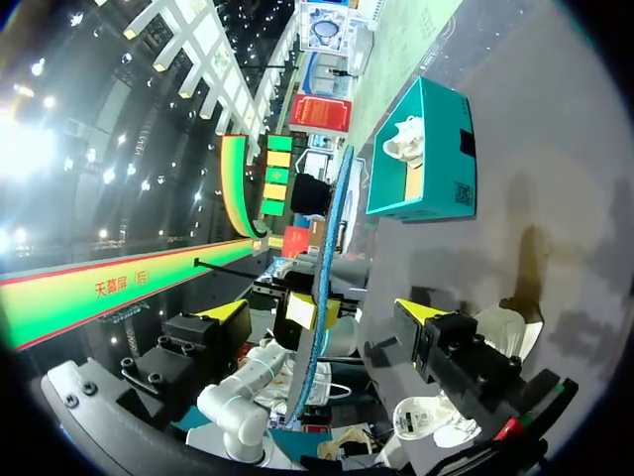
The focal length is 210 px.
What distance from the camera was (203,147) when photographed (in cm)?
622.9

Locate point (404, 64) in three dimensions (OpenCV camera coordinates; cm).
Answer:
(130.6, -254.9, 235.4)

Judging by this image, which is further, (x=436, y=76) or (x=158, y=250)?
(x=158, y=250)

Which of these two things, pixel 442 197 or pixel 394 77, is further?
pixel 394 77

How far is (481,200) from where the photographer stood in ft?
1.067

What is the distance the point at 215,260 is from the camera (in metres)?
7.454

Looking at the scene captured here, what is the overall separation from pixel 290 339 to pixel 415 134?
0.519 m

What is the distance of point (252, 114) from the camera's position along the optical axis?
297.28 inches

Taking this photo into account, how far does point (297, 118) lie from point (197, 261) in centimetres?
636.7

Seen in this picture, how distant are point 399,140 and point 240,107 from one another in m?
8.566

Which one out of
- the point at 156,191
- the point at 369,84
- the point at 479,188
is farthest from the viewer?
the point at 156,191

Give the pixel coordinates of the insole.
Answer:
(325, 269)

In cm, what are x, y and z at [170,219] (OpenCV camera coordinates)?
(-495.1, -27.6, 563.8)

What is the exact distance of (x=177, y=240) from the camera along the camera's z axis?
606.7 cm

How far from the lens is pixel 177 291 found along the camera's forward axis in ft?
19.842

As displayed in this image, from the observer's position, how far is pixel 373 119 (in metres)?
3.981

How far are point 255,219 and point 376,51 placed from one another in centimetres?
722.8

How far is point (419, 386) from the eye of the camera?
14.47 inches
